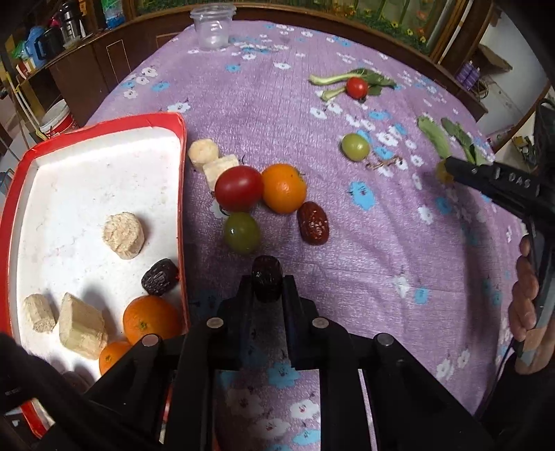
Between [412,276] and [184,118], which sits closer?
[412,276]

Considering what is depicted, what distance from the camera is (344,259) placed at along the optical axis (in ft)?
0.500

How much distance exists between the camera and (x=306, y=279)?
5.68 inches

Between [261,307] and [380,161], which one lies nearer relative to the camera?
[261,307]

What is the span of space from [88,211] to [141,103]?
15.7 cm

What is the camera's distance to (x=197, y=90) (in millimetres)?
215

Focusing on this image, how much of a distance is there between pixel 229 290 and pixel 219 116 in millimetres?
170

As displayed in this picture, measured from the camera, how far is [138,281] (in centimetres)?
12.6

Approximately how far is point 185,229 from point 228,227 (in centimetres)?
3.7

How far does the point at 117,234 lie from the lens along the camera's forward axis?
114 millimetres

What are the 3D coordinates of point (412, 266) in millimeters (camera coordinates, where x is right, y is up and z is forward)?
(130, -35, 157)

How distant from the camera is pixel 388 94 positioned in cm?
27.2

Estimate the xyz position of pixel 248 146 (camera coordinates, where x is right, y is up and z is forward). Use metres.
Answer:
(-0.017, 0.073, 0.182)

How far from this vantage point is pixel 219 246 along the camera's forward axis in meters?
0.146

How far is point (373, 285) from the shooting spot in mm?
146

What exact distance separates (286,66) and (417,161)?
0.235m

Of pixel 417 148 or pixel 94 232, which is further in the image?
pixel 417 148
